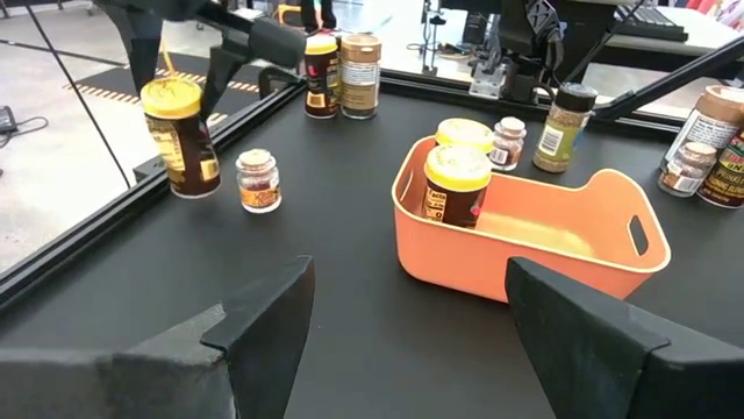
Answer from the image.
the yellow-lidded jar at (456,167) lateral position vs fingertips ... Right: 49 millimeters
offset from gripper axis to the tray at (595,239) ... Right: 202 millimeters / down: 91 millimeters
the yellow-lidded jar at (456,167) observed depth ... 277 millimeters
